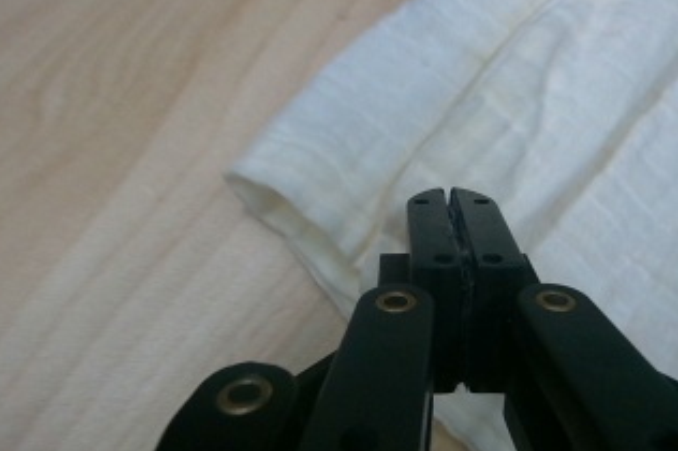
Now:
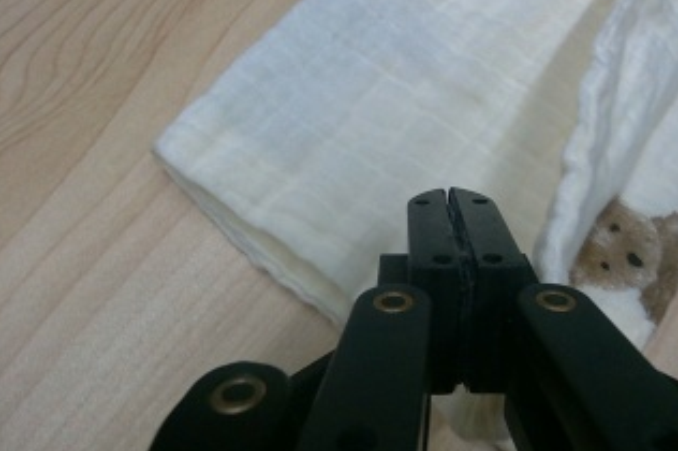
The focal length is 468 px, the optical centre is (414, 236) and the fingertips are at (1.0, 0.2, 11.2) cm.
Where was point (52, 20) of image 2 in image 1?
[92, 37]
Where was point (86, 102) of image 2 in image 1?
[127, 121]
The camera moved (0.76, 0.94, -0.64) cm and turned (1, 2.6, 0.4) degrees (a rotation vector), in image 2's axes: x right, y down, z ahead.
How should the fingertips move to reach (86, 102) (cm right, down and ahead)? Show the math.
In image 1: (127, 121)
Lens distortion: small
With the camera's turn undone = (127, 121) rotated by (-1, -2.6, -0.4) degrees = (97, 128)
Parallax in y = 128 - 102 = 26 px
Pixels from centre = 128 - 236 = -108 px
Depth = (focal length × move down - pixels from centre × move ahead) / parallax = (468 × 0.94 - (-108) × (-0.64)) / 26 = (439.92 - 69.12) / 26 = 370.8 / 26 = 14.3 cm
Right of the camera = (x - centre x) × depth / focal length = (86 - 414) × 14.3 / 468 = -10.0 cm
Down from the camera = (y - centre y) × depth / focal length = (102 - 236) × 14.3 / 468 = -4.1 cm
From the fingertips = (right, down, depth) - fingertips = (-10.0, -4.1, 14.3) - (1.0, 0.2, 11.2) = (-11.0, -4.3, 3.1) cm
Between the fingers? no
